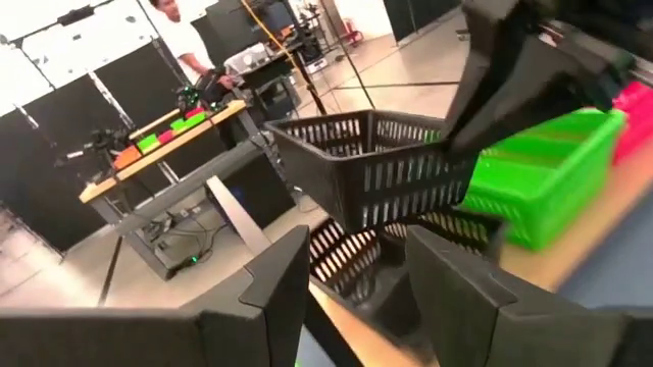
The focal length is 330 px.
Q: Does the black basket at x=380, y=176 fall inside a 4.2 centimetres band around the gripper's pointing axis? (Note: this means at most that distance away.)
(Y/N)
A: Y
Q: Look at the red basket at x=634, y=101: is the black basket at x=380, y=176 to its left or its right in the photo?
A: left
Q: The green basket at x=554, y=156 is staying where it is; to get the black basket at x=380, y=176 there, must it go farther from the camera or closer to it?
A: farther
Q: Based on the image, should the gripper go left or right to retreat from the green basket at x=554, y=156?
A: left
Q: Vertically in the image, from the black basket at x=380, y=176 to the red basket at x=634, y=101: up or down?
A: up
